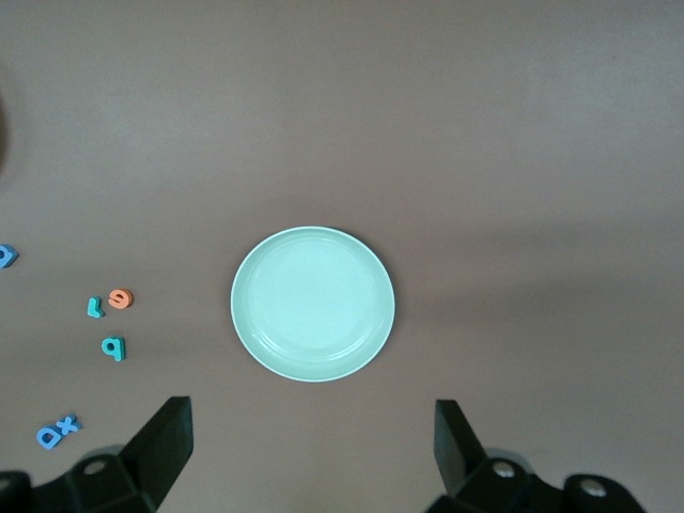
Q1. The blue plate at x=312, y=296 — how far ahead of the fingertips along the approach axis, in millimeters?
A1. About 356 mm, forward only.

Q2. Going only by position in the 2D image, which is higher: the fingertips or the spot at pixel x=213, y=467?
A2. In the 2D image, the fingertips appear higher than the spot at pixel x=213, y=467.

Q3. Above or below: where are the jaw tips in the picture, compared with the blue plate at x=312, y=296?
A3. In the picture, the jaw tips are below the blue plate at x=312, y=296.

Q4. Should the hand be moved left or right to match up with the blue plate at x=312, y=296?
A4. Left for the blue plate at x=312, y=296.

